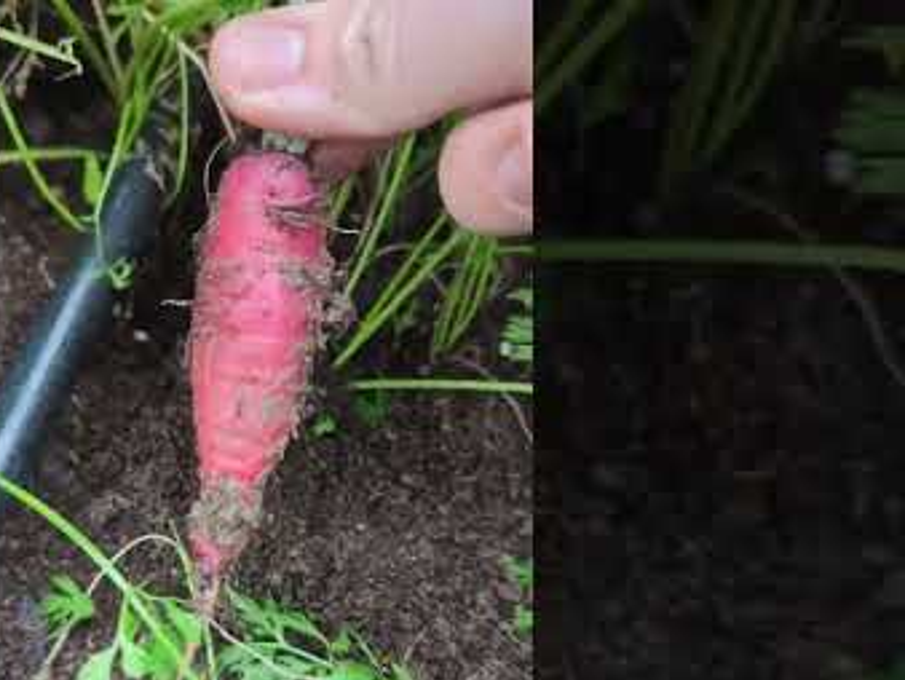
1. How long is the pink carrot at (250, 346) from one end to the other?
(1) 37 in
(2) 8 in
(3) 17 in
(4) 4 in
4
2. Edge to edge, how wide is the pink carrot at (250, 346)?
(1) 4 in
(2) 2 in
(3) 1 in
(4) 8 in
3
3. I'd like the distance from the camera to the black drip irrigation tube at (70, 325).
(1) 6 in
(2) 9 in
(3) 15 in
(4) 24 in
3
